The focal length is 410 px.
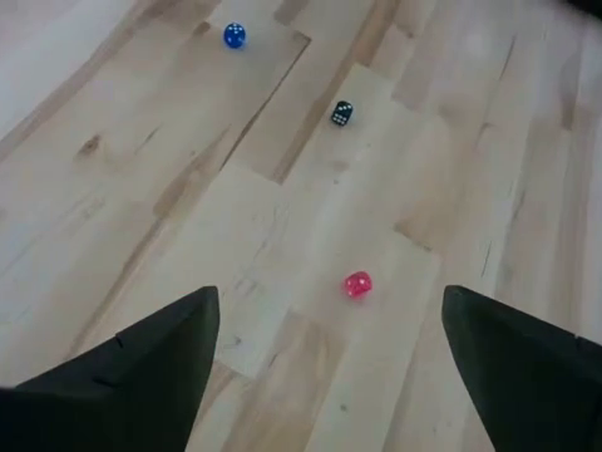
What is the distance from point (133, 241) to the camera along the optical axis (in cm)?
25.6

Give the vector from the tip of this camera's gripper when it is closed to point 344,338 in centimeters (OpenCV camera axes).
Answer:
(1.9, 5.2, 15.3)

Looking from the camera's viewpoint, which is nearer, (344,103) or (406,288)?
(406,288)

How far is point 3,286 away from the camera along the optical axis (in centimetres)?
22.7

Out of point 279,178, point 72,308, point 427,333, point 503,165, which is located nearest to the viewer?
point 72,308

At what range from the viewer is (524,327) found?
7.9 centimetres

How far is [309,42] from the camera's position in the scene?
368mm

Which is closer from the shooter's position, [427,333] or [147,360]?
[147,360]

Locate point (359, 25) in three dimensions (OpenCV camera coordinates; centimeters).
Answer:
(5.6, -19.4, 39.4)

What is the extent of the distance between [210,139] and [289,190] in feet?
0.23

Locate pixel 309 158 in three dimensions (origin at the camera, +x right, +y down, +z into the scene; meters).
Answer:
(0.006, -0.052, 0.314)

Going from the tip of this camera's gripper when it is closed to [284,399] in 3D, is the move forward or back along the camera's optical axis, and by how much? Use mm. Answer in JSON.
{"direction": "forward", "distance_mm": 129}

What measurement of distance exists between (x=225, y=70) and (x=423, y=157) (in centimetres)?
17.9

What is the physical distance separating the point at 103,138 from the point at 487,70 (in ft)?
1.20

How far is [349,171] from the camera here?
31.8 centimetres

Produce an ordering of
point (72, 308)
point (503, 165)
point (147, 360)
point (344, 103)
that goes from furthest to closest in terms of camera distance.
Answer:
point (503, 165) > point (344, 103) > point (72, 308) > point (147, 360)

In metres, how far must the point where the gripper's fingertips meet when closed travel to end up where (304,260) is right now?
0.17

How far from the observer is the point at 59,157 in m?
0.27

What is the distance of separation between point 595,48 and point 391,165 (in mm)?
346

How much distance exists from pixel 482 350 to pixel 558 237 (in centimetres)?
31.0

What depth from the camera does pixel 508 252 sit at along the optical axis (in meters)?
0.32

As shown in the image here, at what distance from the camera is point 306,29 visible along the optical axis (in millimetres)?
374

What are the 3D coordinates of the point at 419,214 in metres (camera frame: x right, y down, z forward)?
(0.092, -0.009, 0.317)

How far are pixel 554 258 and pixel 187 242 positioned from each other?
29.0 centimetres

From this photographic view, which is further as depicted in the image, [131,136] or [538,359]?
[131,136]

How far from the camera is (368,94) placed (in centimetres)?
35.8

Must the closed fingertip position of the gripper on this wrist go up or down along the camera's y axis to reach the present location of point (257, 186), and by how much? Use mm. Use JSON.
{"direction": "up", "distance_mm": 49}
